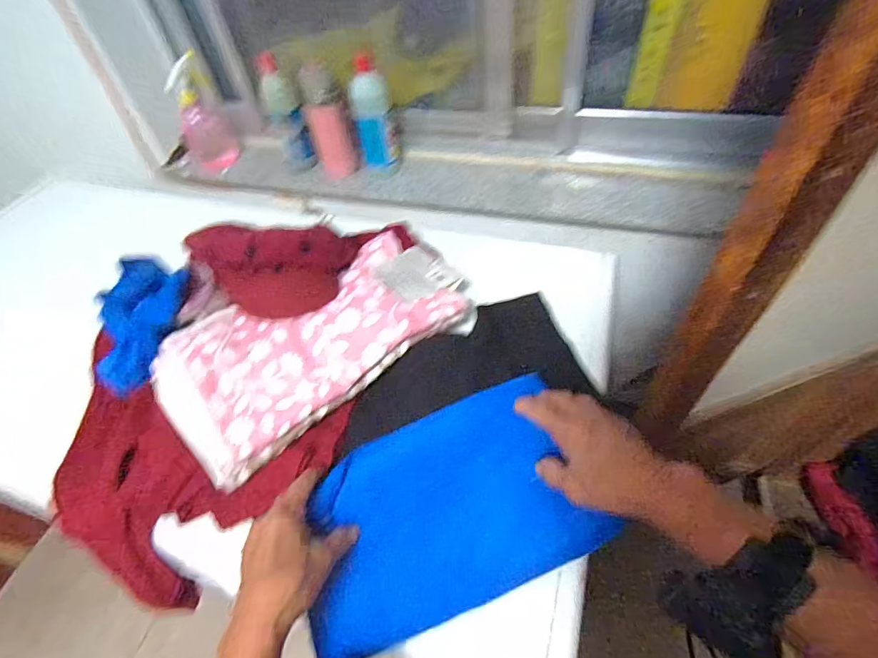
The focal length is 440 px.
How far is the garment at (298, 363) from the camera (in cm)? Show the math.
Edge pixels: (180, 438), (430, 253)
Actual span ≈ 35.1 cm
Span in the image = √((430 − 180)² + (438 − 253)²) = 311 px
Depth = focal length × actual span ÷ span in the image = 440 × 35.1 ÷ 311 = 49.7 cm
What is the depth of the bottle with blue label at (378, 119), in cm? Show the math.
Edge pixels: (359, 52), (386, 171)
Actual span ≈ 22.0 cm
Span in the image = √((386 − 359)² + (171 − 52)²) = 122 px
Depth = focal length × actual span ÷ span in the image = 440 × 22.0 ÷ 122 = 79.3 cm
